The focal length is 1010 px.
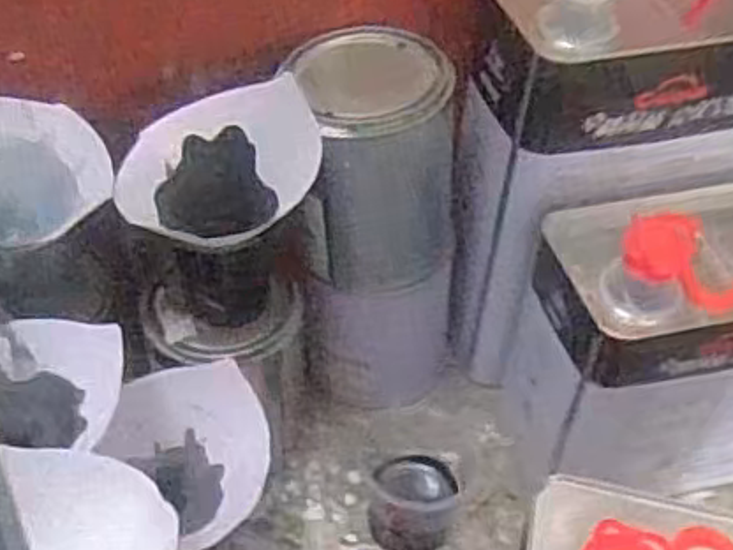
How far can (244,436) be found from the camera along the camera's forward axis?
615mm

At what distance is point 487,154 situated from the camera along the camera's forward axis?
67.6 cm

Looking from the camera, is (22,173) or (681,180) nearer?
(22,173)

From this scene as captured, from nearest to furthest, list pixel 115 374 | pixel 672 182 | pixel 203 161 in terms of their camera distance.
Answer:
pixel 115 374 → pixel 203 161 → pixel 672 182

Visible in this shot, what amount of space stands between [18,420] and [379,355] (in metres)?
0.263

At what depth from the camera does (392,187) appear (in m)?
0.641

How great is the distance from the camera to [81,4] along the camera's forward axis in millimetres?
590

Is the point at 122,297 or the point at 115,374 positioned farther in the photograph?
the point at 122,297

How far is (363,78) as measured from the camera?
0.614m

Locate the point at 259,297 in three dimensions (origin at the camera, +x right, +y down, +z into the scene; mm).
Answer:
(-69, 14, 648)

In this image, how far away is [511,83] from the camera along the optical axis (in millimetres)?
626

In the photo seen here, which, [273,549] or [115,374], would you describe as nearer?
[115,374]

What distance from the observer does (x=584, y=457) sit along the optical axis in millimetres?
661

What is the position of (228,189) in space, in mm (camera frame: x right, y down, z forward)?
(-85, -53, 619)

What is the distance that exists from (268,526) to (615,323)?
269mm

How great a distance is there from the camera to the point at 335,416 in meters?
0.740

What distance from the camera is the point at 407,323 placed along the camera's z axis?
28.50 inches

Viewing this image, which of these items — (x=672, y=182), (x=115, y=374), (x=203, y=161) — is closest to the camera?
(x=115, y=374)

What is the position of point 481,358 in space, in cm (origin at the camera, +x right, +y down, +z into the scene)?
(8.5, 6.2, 76.6)

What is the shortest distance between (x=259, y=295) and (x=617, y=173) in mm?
239

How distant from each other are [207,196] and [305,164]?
0.244 feet

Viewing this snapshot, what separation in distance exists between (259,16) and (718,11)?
28.9cm

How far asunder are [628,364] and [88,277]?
32.8 cm
